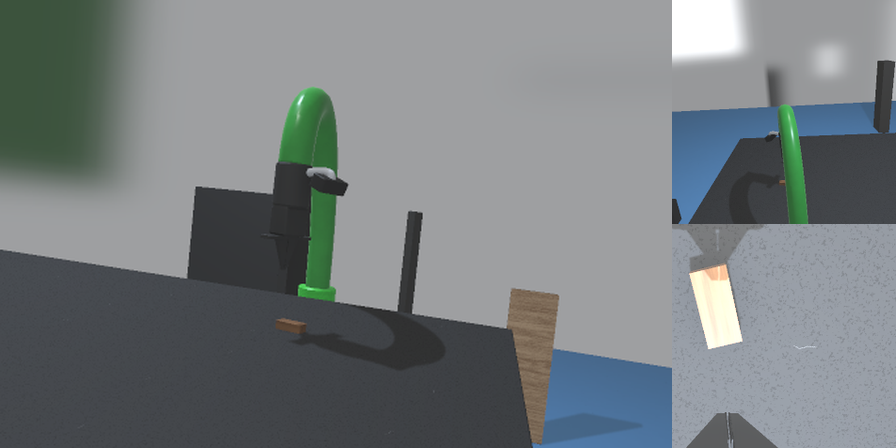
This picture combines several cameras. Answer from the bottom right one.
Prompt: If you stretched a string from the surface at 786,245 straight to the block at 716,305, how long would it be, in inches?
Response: ~2.2 in

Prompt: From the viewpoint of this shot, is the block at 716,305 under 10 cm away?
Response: No.

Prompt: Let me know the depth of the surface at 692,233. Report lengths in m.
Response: Its depth is about 0.221 m.

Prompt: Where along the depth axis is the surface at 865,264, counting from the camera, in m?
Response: It's 0.248 m away.

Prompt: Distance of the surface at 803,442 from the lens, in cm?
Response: I'd say 27.3 cm.

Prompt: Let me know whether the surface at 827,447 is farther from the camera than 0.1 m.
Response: Yes.

